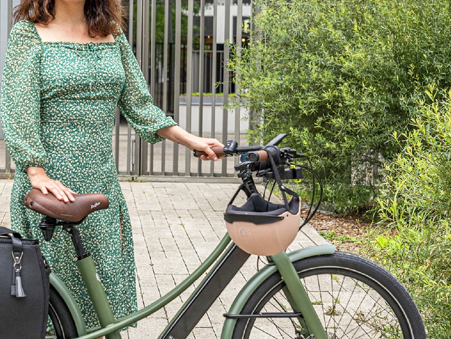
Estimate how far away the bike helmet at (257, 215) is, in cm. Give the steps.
Edge pixels: (224, 219), (300, 219)
Real size ≈ 25.9 cm
Apparent size = 300 - 224 = 76 px
Focal length ≈ 950 px
Depth = focal length × real size / apparent size = 950 × 25.9 / 76 = 323.8 cm
